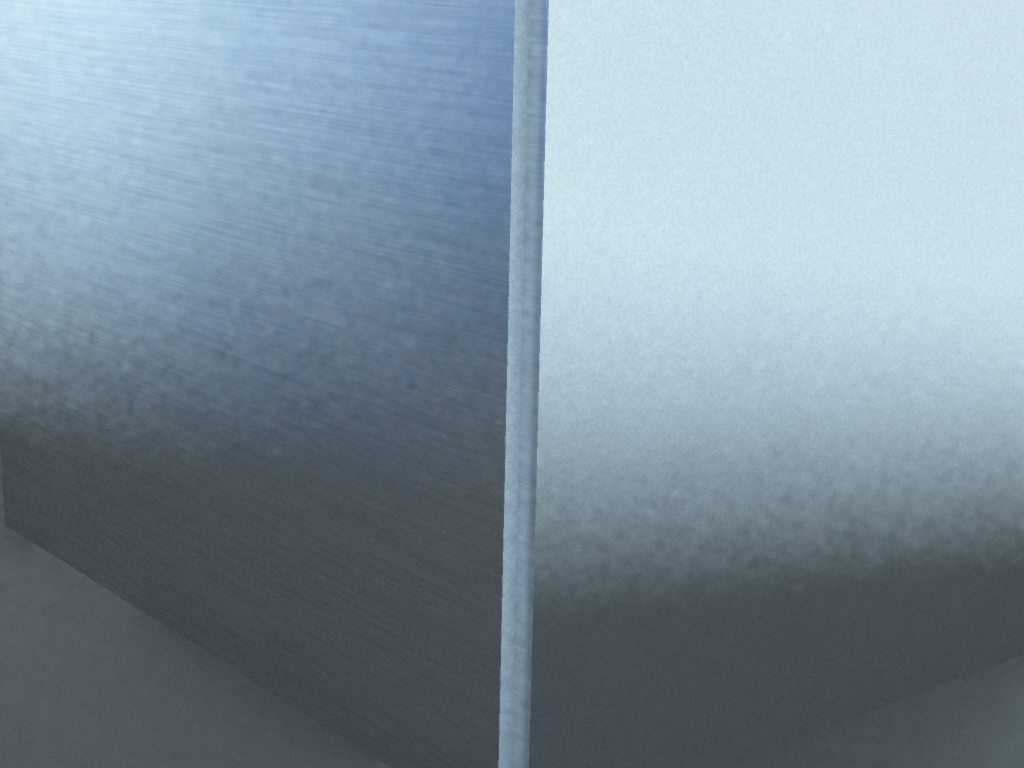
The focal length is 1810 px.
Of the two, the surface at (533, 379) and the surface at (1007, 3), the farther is the surface at (1007, 3).
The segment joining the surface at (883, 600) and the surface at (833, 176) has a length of 110 mm.
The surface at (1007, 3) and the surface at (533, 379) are 159 mm apart.
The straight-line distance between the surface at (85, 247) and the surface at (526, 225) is 191 mm.
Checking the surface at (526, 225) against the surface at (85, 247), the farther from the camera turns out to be the surface at (85, 247).
